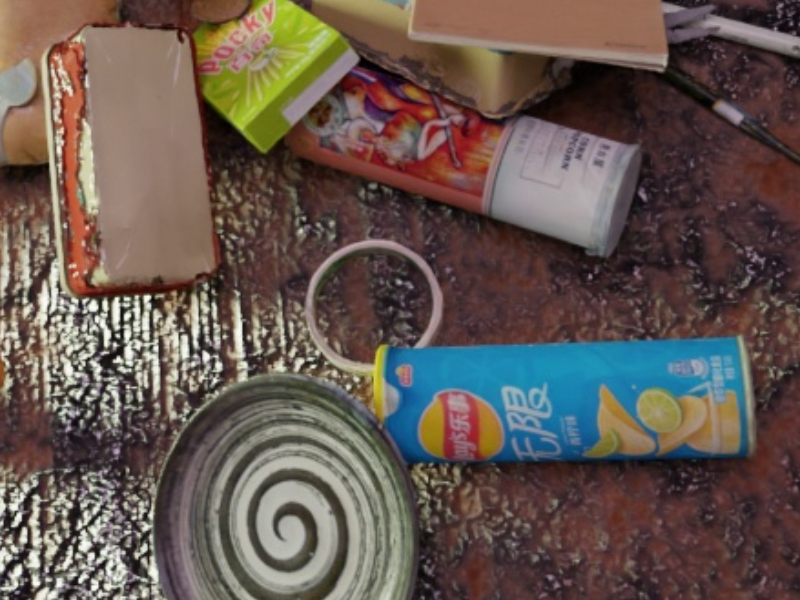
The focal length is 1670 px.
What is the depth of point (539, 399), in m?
0.929
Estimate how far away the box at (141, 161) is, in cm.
105.1
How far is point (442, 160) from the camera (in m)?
1.014
